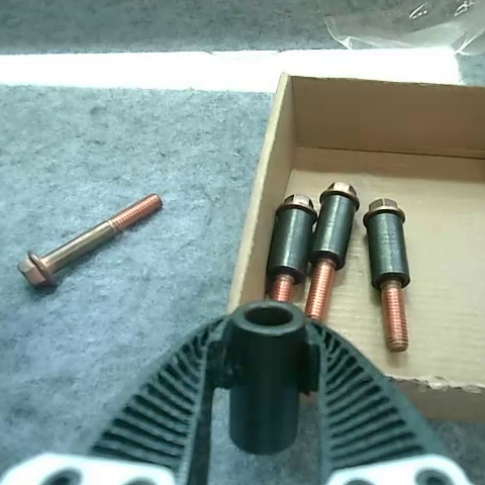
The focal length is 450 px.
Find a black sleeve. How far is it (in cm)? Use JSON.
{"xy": [263, 379], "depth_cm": 11.5}
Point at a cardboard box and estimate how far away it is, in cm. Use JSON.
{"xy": [259, 192], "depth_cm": 18.9}
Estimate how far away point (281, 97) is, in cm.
22.1
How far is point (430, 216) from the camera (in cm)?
24.3
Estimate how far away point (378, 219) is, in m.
0.22
